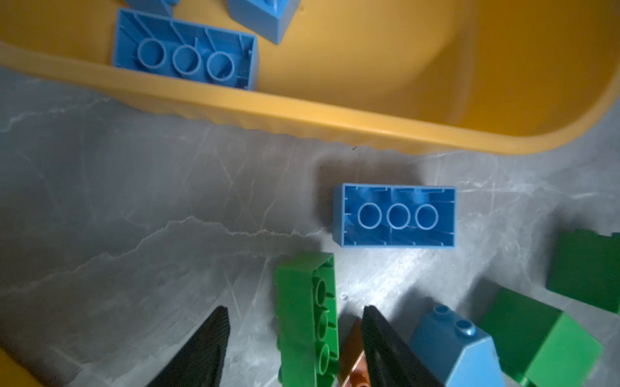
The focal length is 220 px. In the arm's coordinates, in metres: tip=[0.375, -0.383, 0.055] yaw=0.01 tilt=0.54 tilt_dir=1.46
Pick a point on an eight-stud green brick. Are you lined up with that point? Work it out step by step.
Eight-stud green brick: at (304, 278)
Spot straight below the gripper: (295, 312)
Offset right in the picture ≈ 0.004 m
Offset up in the picture ≈ 0.015 m
Picture right, in the arm's axes = (cos(yaw), sin(yaw)) = (cos(0.01), sin(0.01)) = (1.000, 0.010)
Picture up, in the arm's axes = (-sin(yaw), cos(yaw)) = (-0.010, 1.000)
Move = offset right * picture right + offset up * picture up = 0.004 * (1.000, 0.010) + 0.015 * (-0.010, 1.000) = (0.004, 0.015) m
New position = tip + move = (0.375, -0.383) + (0.004, 0.015) = (0.379, -0.368) m
Length of the move = sqrt(0.004^2 + 0.015^2) = 0.016 m
Lined up (within 0.02 m)? 0.016 < 0.02, so yes
